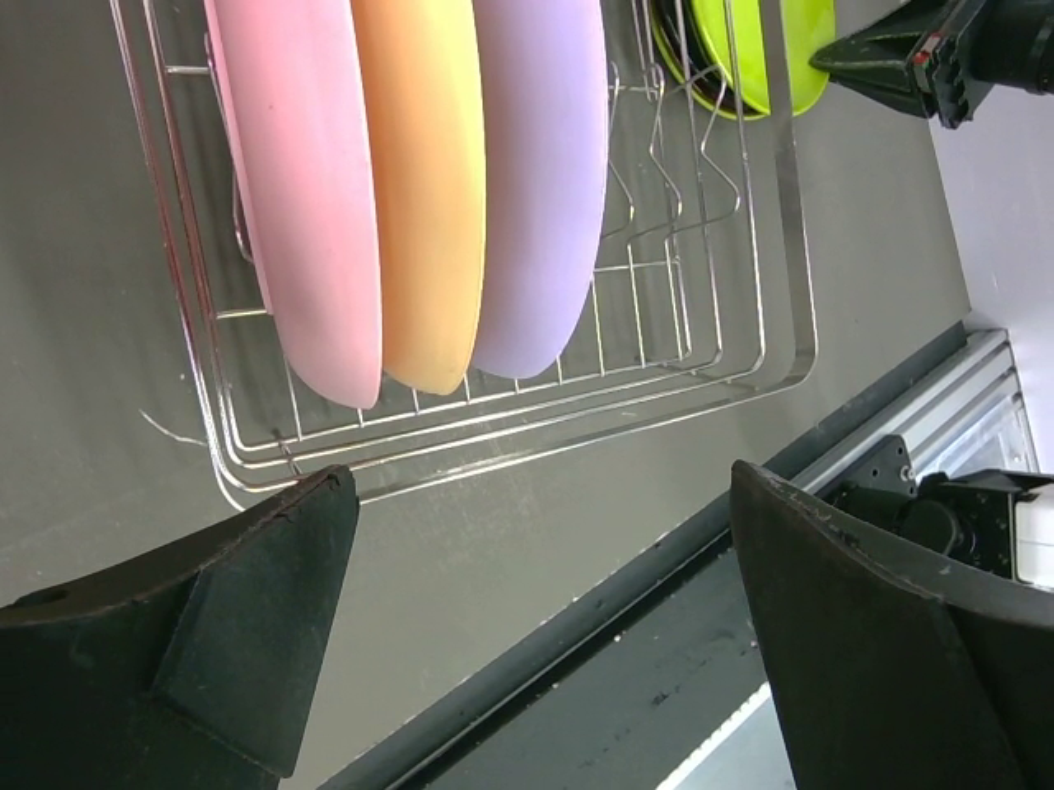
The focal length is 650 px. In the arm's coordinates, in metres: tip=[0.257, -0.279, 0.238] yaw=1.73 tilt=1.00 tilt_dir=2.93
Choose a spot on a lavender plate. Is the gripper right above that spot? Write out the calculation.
Lavender plate: pixel (544, 61)
Where the gripper would land: (337, 444)
Gap right in the image ≈ 0.009 m
Gap up in the image ≈ 0.108 m
Image right, in the arm's axes = (cos(yaw), sin(yaw)) = (cos(1.73), sin(1.73)) = (-0.159, 0.987)
Image up, in the arm's axes = (-sin(yaw), cos(yaw)) = (-0.987, -0.159)
Move = gap right × image right + gap up × image up = 0.009 × (-0.159, 0.987) + 0.108 × (-0.987, -0.159) = (-0.108, -0.008) m
New position = tip + move = (0.257, -0.279) + (-0.108, -0.008) = (0.149, -0.287) m
Distance to move = √((-0.108)² + (-0.008)²) = 0.108 m
Lined up (within 0.02 m)? 0.108 ≥ 0.02, so no
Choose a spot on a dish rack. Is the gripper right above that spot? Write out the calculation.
Dish rack: pixel (697, 325)
Where the gripper would land: (337, 444)
Gap right in the image ≈ 0.250 m
Gap up in the image ≈ 0.080 m
Image right, in the arm's axes = (cos(yaw), sin(yaw)) = (cos(1.73), sin(1.73)) = (-0.159, 0.987)
Image up, in the arm's axes = (-sin(yaw), cos(yaw)) = (-0.987, -0.159)
Move = gap right × image right + gap up × image up = 0.250 × (-0.159, 0.987) + 0.080 × (-0.987, -0.159) = (-0.119, 0.234) m
New position = tip + move = (0.257, -0.279) + (-0.119, 0.234) = (0.138, -0.045) m
Distance to move = √((-0.119)² + 0.234²) = 0.263 m
Lined up (within 0.02 m)? 0.263 ≥ 0.02, so no
